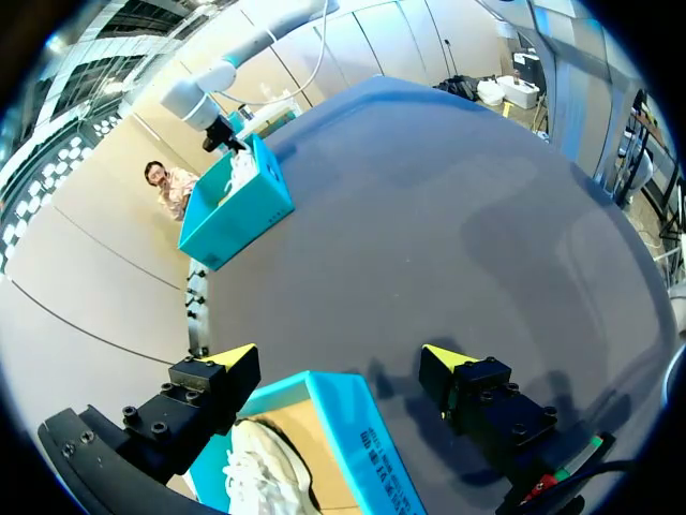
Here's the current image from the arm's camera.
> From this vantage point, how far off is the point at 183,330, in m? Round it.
1.60m
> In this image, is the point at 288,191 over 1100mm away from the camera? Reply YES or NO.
NO
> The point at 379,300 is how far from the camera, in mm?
349mm
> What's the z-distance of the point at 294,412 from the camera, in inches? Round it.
12in
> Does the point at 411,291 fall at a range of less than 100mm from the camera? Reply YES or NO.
NO
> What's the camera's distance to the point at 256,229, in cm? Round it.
54cm
